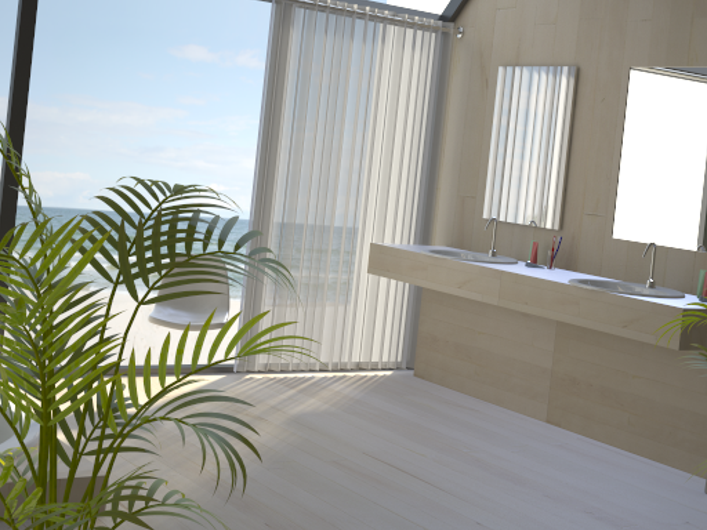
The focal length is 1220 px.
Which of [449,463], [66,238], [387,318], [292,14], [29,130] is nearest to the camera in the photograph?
[66,238]

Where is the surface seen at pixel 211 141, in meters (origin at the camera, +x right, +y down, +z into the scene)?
(-1.92, -1.70, 16.92)

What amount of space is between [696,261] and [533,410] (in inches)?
49.6

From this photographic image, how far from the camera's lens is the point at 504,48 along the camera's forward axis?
22.5 ft

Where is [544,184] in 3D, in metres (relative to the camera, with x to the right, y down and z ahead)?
(1.02, -0.43, 6.49)

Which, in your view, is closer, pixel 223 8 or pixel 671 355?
pixel 671 355

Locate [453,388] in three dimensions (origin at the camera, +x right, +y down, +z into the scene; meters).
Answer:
(0.57, 0.69, 6.93)

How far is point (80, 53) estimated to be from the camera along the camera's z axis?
16.3 m

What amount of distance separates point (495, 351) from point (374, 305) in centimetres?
85

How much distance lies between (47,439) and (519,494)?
106 inches

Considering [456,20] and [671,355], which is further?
[456,20]

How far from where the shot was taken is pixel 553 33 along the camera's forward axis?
21.3 feet

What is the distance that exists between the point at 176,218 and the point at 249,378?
4.14 meters

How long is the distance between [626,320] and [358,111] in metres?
2.30

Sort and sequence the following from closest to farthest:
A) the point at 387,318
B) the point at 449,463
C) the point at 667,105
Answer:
the point at 449,463, the point at 667,105, the point at 387,318

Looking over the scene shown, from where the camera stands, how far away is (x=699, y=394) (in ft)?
17.6

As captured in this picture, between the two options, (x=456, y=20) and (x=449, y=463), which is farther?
(x=456, y=20)

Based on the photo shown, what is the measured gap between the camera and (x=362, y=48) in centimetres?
687

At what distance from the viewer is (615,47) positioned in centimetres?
609

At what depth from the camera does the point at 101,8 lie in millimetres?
16314

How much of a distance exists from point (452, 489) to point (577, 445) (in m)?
1.18

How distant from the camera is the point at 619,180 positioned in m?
6.04

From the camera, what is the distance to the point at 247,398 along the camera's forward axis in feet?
20.4
